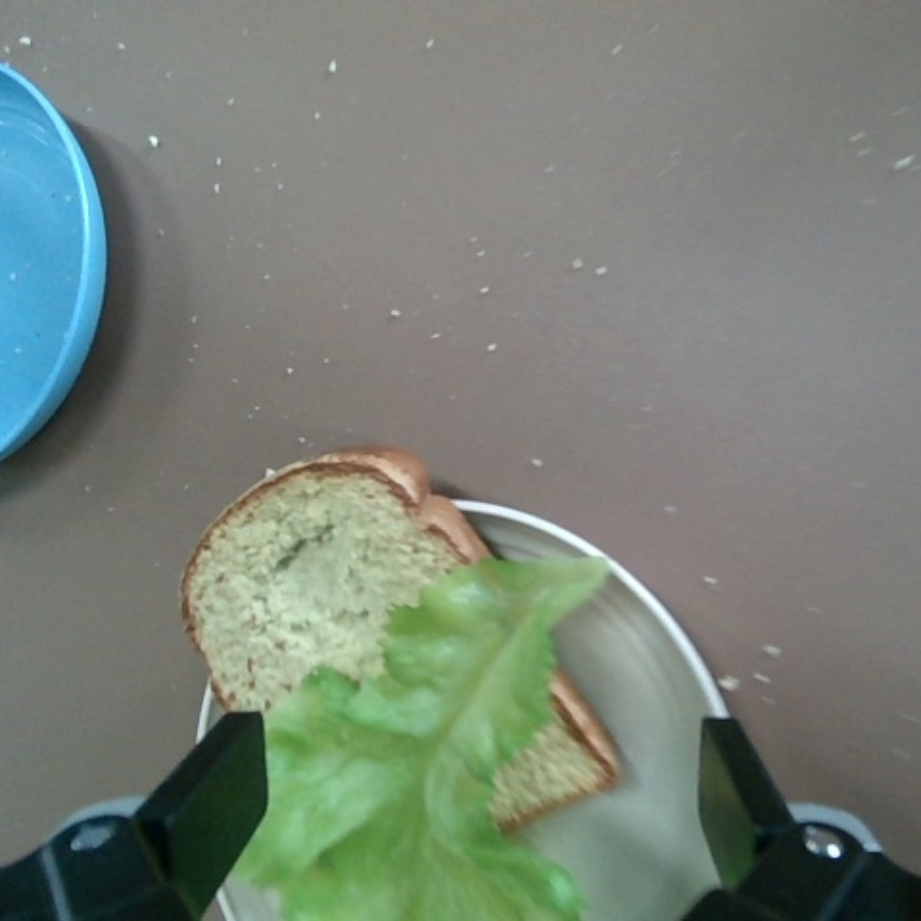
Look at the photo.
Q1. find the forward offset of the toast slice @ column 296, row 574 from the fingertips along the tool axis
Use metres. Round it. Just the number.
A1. 0.09

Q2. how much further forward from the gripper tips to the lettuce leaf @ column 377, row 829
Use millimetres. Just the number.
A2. 16

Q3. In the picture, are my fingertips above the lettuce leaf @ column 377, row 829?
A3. yes

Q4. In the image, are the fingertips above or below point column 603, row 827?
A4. above

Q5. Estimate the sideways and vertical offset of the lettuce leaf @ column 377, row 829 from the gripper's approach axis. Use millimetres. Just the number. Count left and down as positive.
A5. (29, 33)

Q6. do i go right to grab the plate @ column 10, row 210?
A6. no

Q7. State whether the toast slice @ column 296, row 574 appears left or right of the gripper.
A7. left

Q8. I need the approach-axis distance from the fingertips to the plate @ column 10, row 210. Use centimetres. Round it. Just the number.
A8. 20

